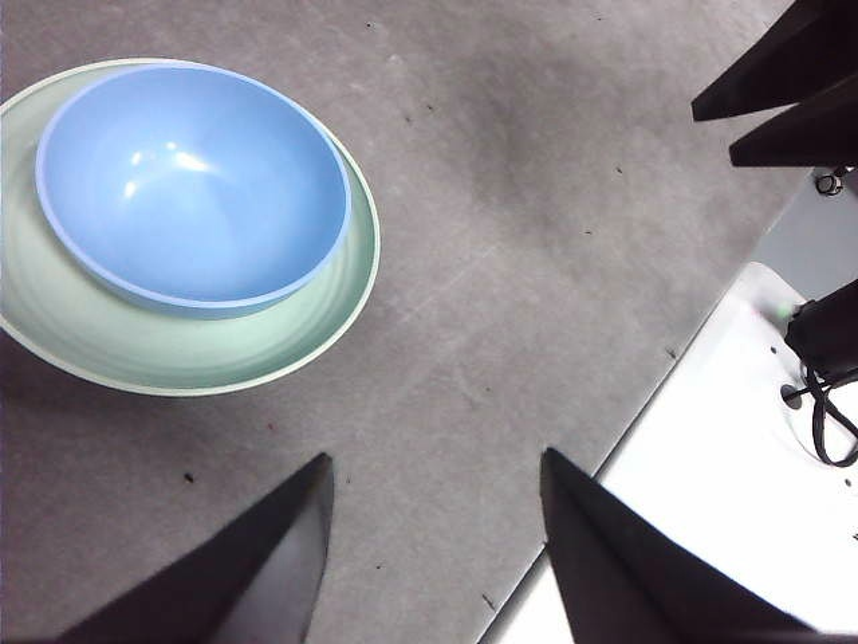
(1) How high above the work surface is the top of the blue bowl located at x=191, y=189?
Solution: Around 4.9 cm
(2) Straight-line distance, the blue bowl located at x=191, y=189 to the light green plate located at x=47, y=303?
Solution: Around 9.5 cm
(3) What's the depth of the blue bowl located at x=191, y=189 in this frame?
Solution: Around 33.9 cm
